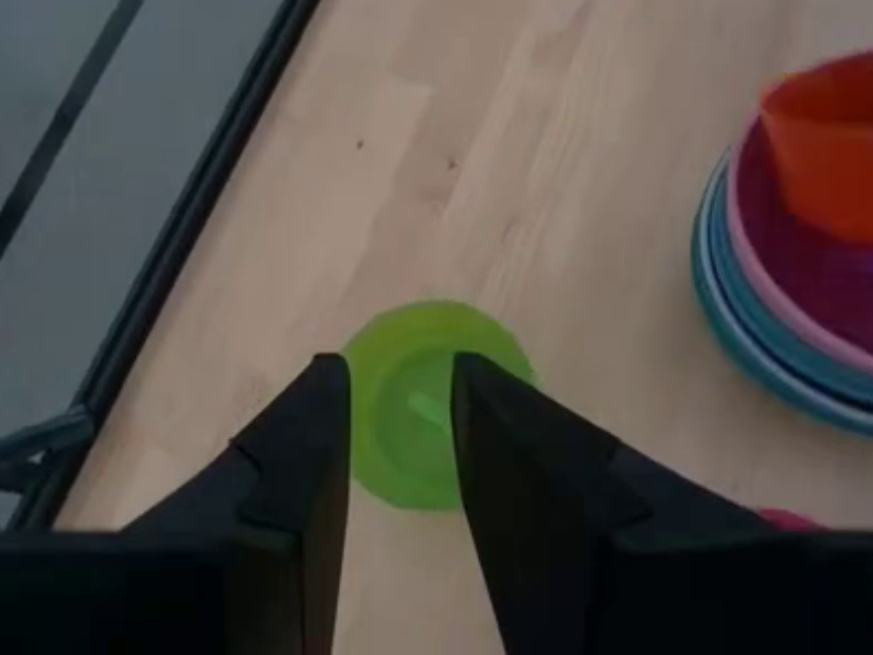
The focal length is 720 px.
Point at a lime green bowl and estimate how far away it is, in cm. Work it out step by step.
Pixel: (430, 398)
Endpoints: (365, 488), (474, 307)
Apparent size = sqrt((474 - 365)**2 + (488 - 307)**2) = 211 px
True size ~ 12.7 cm
Distance = focal length * true size / apparent size = 720 * 12.7 / 211 = 43.3 cm
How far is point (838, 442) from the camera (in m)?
0.376
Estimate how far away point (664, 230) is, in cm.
44.4
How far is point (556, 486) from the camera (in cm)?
6.8
